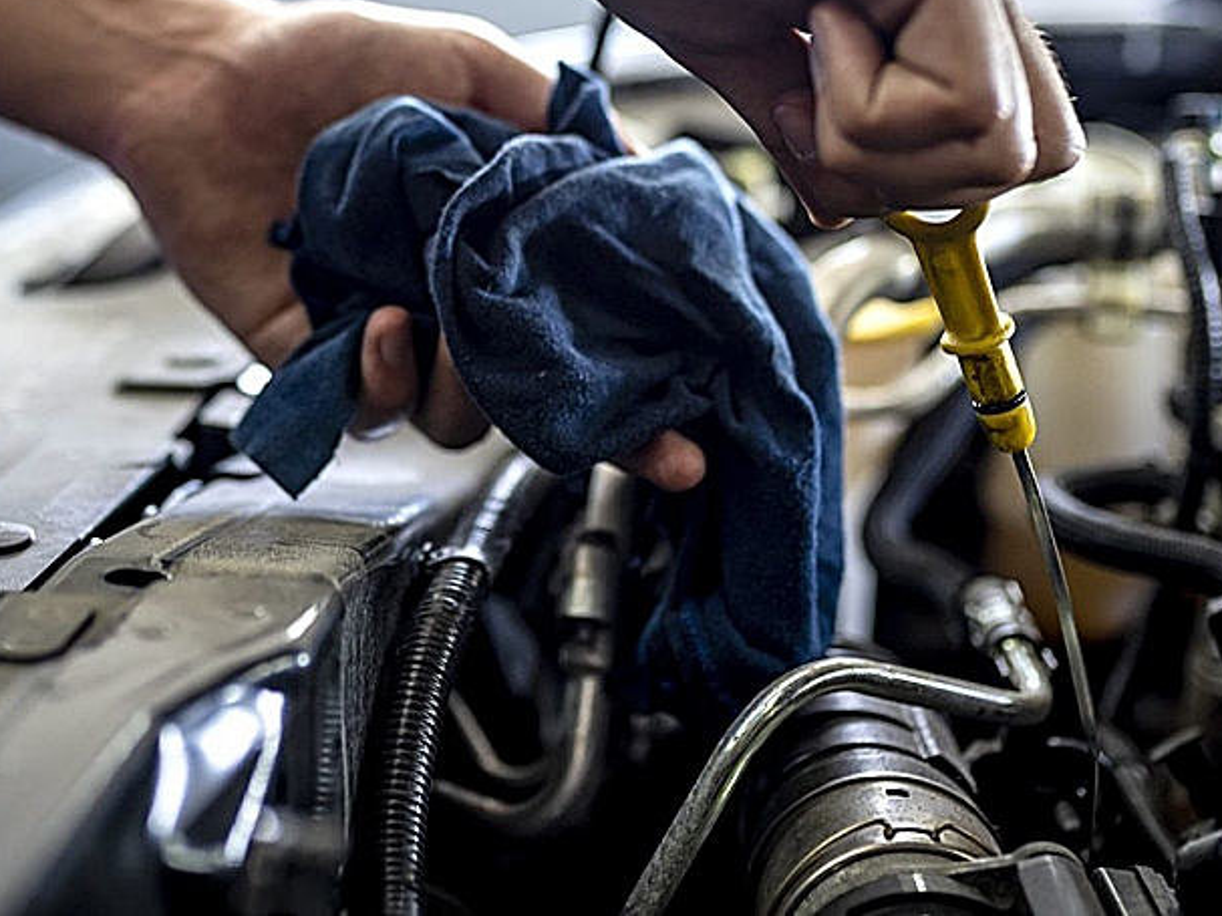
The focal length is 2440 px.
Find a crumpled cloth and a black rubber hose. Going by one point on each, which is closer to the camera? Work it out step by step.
Crumpled cloth: at (588, 349), depth: about 68.5 cm
Black rubber hose: at (1194, 333), depth: about 82.7 cm
Depths: 68.5 < 82.7
Closer to the camera: crumpled cloth
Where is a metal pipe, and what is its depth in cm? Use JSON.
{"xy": [576, 673], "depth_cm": 72.4}
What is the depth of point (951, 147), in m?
0.584
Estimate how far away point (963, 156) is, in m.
0.584
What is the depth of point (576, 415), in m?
0.671
